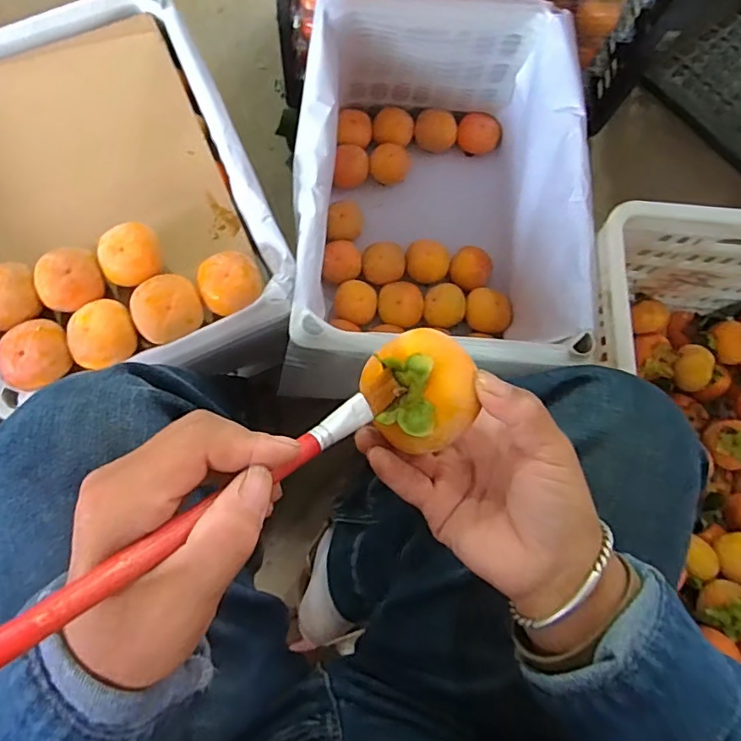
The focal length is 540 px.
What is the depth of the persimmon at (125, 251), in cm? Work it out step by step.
Endpoints: (129, 221), (129, 289)
Real span ≈ 6.5 cm
Span in pixels = 289 − 221 = 68 px
Depth = focal length × real span / span in pixels = 540 × 6.5 / 68 = 51.6 cm
